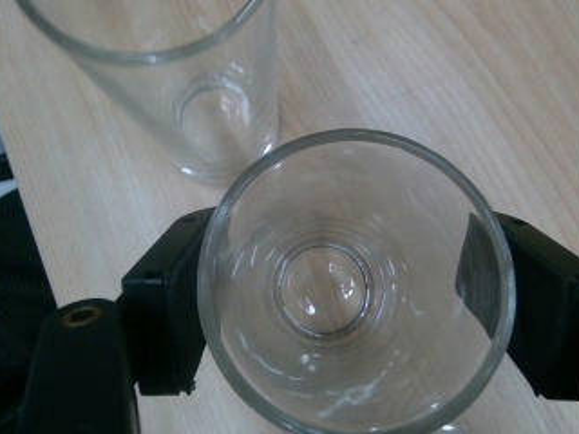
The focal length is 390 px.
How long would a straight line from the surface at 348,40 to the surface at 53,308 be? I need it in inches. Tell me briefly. Going straight from the surface at 348,40 to the surface at 53,308 covers 8.2 in.
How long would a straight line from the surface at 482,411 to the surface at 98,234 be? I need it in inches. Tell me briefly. Going straight from the surface at 482,411 to the surface at 98,234 covers 7.7 in.
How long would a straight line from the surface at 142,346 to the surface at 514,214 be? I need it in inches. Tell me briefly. Going straight from the surface at 142,346 to the surface at 514,214 covers 7.2 in.
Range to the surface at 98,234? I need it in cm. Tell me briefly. The surface at 98,234 has a depth from the camera of 19.0 cm.
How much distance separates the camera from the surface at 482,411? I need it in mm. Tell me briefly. The depth of the surface at 482,411 is 173 mm.
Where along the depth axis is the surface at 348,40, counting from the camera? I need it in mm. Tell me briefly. Along the camera's viewing axis, the surface at 348,40 is 210 mm out.
